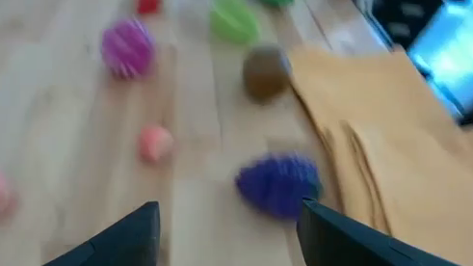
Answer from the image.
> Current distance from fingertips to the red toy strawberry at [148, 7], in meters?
0.39 meters
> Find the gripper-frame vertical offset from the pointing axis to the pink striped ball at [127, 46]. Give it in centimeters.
up by 6 centimeters
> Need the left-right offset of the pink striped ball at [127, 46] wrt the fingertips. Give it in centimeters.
left by 8 centimeters
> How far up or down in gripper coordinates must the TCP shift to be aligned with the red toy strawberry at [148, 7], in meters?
up by 0.11 meters
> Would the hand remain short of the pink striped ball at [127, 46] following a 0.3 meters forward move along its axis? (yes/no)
no
